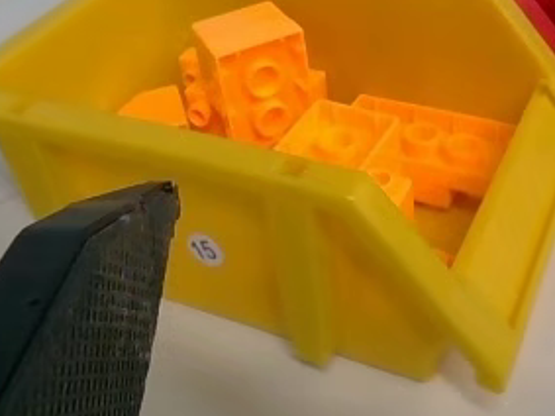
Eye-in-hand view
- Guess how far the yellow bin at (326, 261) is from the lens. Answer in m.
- about 0.196 m
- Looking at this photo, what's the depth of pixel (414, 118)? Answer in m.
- about 0.267 m
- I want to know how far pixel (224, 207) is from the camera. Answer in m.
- about 0.200 m
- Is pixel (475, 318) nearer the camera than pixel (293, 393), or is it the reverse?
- pixel (475, 318)
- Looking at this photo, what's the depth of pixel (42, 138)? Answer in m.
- about 0.215 m
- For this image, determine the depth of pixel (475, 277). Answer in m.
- about 0.192 m
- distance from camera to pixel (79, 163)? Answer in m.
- about 0.222 m
